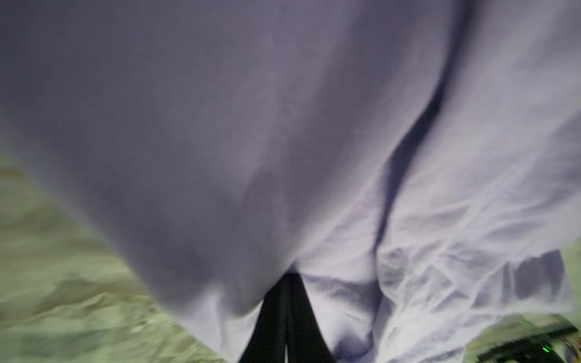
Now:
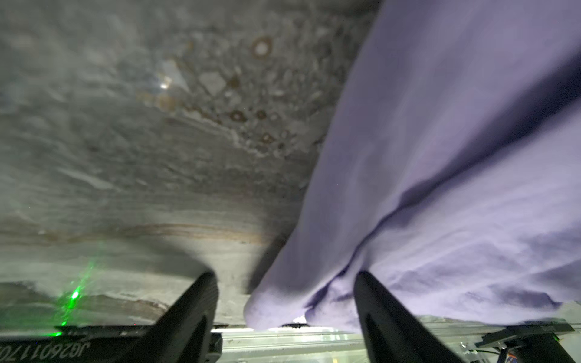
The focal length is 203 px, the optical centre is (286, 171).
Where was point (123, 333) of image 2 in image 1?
out of view
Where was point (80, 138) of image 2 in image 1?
out of view
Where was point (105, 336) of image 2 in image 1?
out of view
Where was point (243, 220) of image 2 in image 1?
out of view
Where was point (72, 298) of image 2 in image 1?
out of view
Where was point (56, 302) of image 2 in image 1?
out of view
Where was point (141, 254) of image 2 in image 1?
out of view
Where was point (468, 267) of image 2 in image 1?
out of view
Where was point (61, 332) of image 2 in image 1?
out of view
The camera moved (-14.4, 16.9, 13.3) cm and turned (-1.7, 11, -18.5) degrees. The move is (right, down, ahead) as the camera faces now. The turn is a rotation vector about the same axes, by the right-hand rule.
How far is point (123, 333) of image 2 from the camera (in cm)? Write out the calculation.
Same point in image 1: out of view, so can't triangulate
Depth ~ 12.5 cm
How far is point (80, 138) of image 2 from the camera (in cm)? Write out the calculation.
Same point in image 1: out of view, so can't triangulate
Depth ~ 5.0 cm
